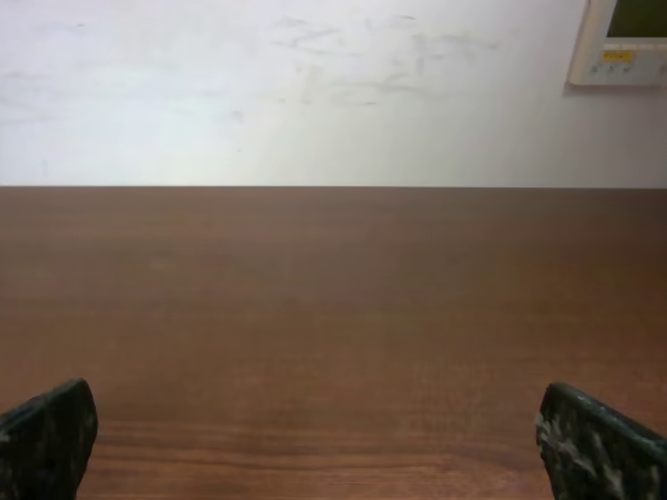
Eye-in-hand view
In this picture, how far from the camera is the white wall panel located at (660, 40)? The camera is 0.568 m from the white wall panel located at (660, 40).
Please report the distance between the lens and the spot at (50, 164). 0.582 m or so.
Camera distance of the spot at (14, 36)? Estimated at 0.506 m.
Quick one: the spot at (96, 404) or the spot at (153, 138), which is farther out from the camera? Looks like the spot at (153, 138).
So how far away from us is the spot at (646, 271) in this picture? Close to 0.474 m.
